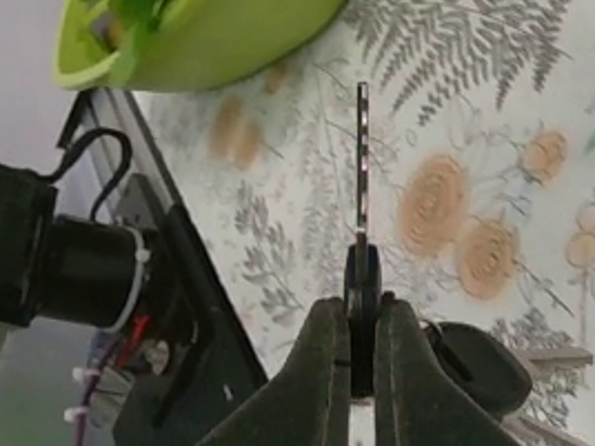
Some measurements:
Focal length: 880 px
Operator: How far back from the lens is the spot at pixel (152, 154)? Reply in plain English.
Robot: Estimated at 61.6cm.
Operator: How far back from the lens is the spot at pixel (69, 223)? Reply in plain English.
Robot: Estimated at 51.6cm.
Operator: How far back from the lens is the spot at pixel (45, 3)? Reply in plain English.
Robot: Estimated at 75.2cm.
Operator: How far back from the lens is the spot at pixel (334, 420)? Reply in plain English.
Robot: Estimated at 9.3cm.
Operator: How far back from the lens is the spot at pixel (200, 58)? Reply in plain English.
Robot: Estimated at 43.7cm.
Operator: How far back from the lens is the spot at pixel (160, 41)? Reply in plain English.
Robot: Estimated at 40.8cm.
